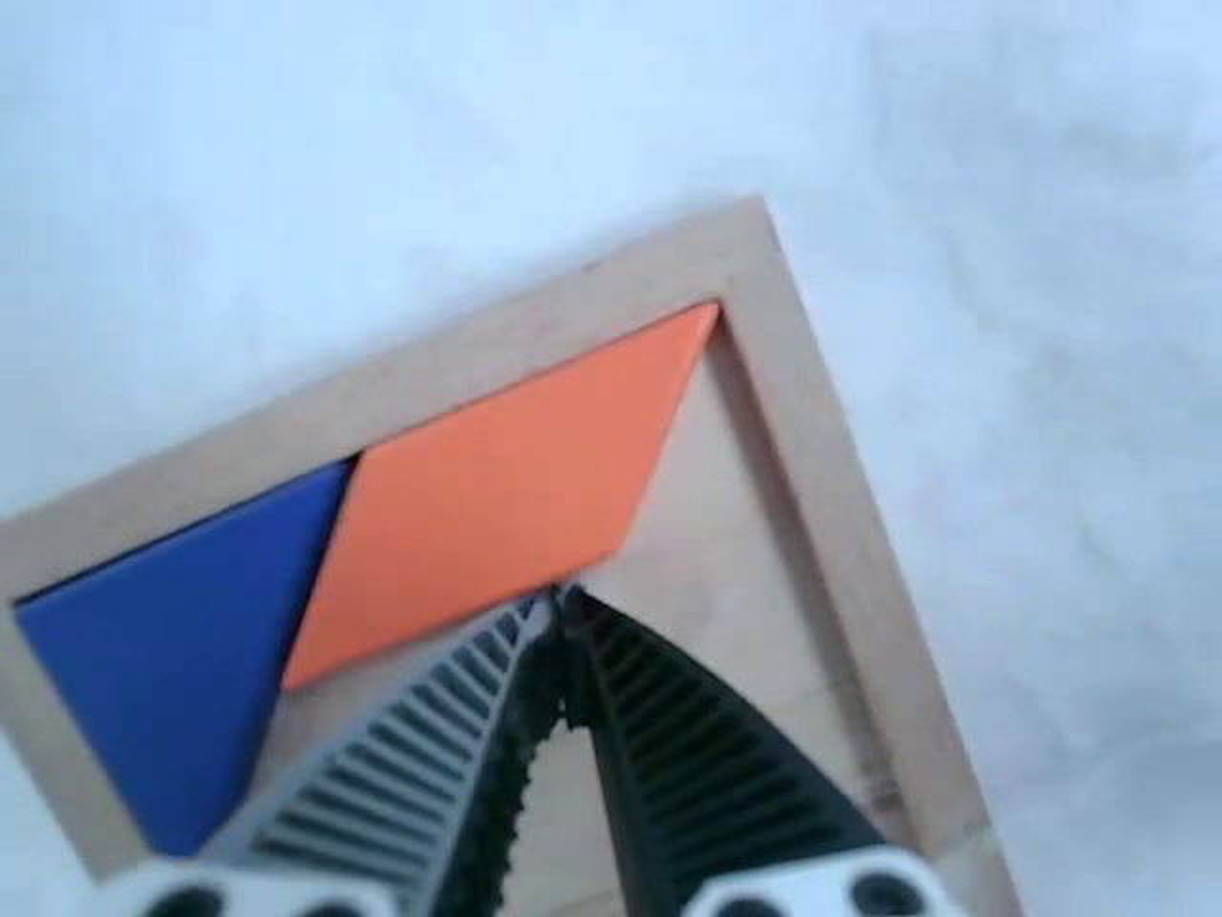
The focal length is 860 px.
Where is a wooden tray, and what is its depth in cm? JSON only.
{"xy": [810, 449], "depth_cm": 12.6}
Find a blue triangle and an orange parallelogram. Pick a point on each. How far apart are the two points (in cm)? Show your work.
Blue triangle: pixel (182, 639), depth ~ 12.8 cm
Orange parallelogram: pixel (508, 490), depth ~ 12.5 cm
Difference across the image ~ 5.3 cm
Depth difference = 12.8 - 12.5 = 0.3 cm
Total distance = sqrt(difference across the image**2 + depth difference**2) = sqrt(5.3**2 + 0.3**2) = 5.3 cm
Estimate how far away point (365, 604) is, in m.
0.128
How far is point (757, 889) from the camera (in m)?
0.075
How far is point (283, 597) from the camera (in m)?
0.127
